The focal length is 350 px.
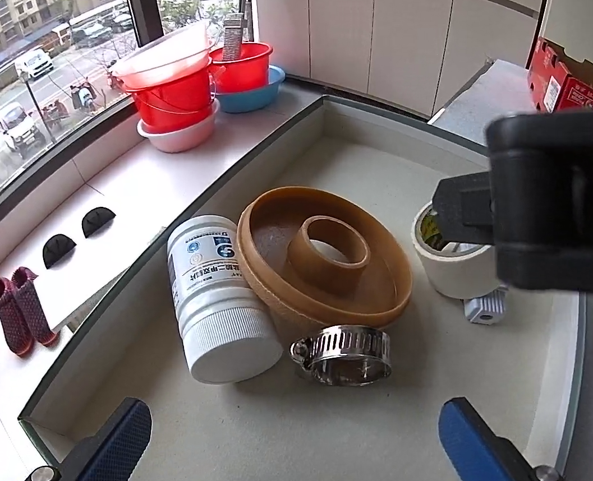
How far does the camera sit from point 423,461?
0.380ft

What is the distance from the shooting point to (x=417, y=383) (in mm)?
139

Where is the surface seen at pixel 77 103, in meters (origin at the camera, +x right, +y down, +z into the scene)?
(-0.866, -0.600, 1.117)

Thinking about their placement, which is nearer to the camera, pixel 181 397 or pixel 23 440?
pixel 181 397

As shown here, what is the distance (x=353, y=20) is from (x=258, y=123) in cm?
57.6

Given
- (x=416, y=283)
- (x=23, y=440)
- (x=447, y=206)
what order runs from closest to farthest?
(x=447, y=206)
(x=416, y=283)
(x=23, y=440)

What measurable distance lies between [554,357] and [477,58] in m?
1.178

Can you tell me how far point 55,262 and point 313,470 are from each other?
78.8 centimetres

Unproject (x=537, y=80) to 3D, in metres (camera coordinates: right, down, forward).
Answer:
(0.343, -0.254, 0.374)

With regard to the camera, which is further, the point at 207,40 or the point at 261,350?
the point at 207,40

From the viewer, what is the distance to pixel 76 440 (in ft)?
0.393

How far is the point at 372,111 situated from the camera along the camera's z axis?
24.6 cm

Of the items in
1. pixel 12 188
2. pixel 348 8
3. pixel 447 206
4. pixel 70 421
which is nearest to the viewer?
pixel 447 206

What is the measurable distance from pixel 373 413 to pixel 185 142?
1.253m

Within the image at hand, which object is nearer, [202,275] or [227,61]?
[202,275]

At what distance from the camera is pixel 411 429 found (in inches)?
4.94

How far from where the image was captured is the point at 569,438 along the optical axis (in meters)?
0.088

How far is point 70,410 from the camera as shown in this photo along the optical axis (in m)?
0.122

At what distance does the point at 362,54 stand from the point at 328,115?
119.7 cm

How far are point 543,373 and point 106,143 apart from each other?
1462 millimetres

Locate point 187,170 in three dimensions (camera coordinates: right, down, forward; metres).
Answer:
(-0.382, -0.259, 1.166)

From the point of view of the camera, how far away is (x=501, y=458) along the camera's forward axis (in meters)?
0.062

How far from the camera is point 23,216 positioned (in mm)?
987
